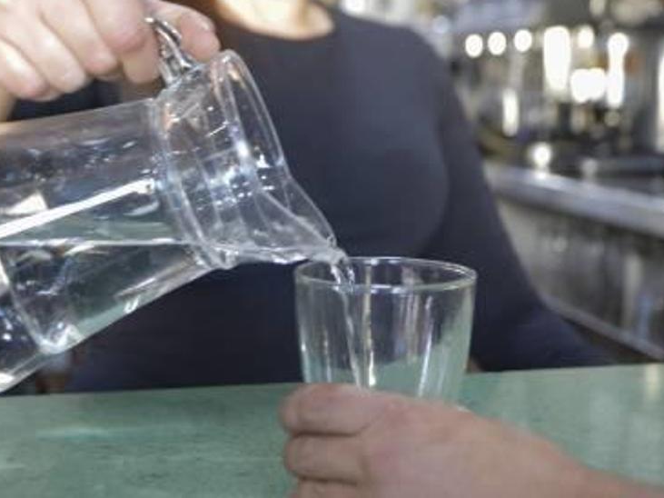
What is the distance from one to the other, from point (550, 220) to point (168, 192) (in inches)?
90.2

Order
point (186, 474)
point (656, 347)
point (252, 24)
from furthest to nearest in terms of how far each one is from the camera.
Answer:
point (656, 347), point (252, 24), point (186, 474)

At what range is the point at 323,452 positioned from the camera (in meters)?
0.43

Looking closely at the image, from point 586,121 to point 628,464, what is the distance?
8.98 feet

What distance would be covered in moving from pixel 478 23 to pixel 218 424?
2.99m

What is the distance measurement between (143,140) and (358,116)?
1.49ft

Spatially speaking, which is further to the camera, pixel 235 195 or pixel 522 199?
pixel 522 199

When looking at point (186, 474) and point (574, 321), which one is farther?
point (574, 321)

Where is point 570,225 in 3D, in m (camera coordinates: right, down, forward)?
(0.56, -0.05, 2.71)

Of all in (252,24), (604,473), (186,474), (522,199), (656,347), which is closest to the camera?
(604,473)

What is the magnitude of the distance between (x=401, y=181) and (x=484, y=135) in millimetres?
2255

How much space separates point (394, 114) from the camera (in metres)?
1.07

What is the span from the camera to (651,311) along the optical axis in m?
2.34

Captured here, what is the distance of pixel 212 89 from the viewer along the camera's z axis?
0.59m

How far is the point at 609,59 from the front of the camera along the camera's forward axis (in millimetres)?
3142

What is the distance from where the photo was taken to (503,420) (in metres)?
0.64

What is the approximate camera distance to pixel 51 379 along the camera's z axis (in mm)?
1540

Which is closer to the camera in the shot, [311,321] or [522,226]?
[311,321]

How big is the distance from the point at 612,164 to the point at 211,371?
1.90m

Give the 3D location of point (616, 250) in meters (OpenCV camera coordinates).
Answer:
(0.61, 0.00, 2.49)

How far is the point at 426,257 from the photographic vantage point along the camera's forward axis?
3.55 feet

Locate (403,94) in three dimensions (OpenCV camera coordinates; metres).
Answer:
(0.07, -0.15, 1.09)

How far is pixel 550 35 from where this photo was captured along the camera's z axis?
328cm
